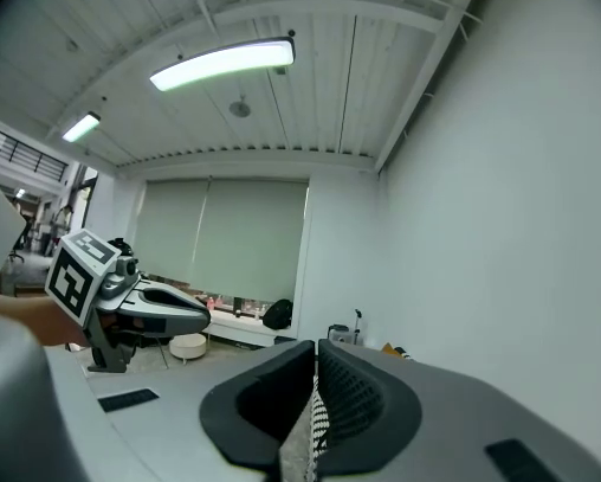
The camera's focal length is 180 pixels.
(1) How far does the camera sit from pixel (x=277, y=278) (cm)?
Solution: 294.5cm
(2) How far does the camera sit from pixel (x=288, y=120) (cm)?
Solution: 230.0cm
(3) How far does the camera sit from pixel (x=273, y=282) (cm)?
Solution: 294.2cm
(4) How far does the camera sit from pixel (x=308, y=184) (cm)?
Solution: 317.3cm
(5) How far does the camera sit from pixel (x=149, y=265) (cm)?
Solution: 336.2cm
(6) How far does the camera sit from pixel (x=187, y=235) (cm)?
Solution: 333.6cm
